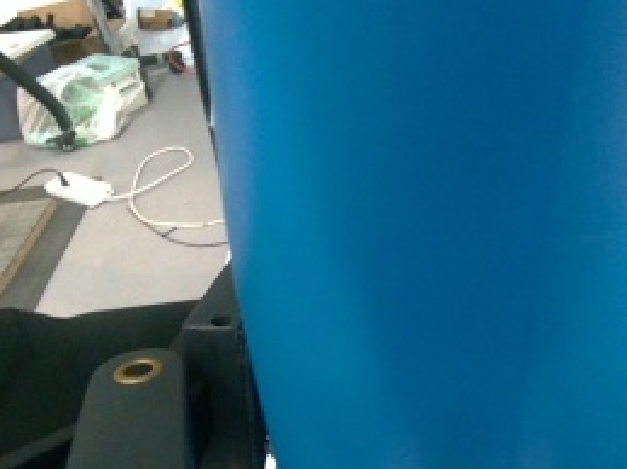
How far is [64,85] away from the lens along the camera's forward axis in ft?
8.565

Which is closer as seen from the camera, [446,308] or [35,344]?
[446,308]

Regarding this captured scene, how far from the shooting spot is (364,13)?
0.128 feet

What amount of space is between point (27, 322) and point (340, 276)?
1.236 ft

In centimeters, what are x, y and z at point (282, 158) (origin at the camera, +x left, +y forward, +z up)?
(0.3, 4.9, 0.7)

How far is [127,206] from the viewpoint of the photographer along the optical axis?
76.28 inches

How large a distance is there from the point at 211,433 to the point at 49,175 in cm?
243.6

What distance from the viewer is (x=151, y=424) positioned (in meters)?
0.065

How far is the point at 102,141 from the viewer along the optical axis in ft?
8.146

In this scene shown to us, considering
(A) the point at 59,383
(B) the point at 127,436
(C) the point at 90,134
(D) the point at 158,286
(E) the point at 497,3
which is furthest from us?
(C) the point at 90,134

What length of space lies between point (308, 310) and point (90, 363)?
33.4 cm

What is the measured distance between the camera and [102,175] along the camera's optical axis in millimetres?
2188

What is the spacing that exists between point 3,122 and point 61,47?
2.692ft

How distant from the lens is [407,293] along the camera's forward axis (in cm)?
4.8

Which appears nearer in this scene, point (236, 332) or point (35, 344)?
point (236, 332)

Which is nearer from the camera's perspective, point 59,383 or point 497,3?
point 497,3

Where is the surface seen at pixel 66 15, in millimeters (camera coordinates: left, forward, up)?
(1554, 3565, 1394)

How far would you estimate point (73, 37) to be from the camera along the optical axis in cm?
330.2

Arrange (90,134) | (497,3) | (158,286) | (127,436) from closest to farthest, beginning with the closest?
(497,3)
(127,436)
(158,286)
(90,134)

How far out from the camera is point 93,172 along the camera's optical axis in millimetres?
2222

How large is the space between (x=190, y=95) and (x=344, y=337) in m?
2.847

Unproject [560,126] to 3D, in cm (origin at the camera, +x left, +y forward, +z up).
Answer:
(-1.9, 3.9, 0.8)
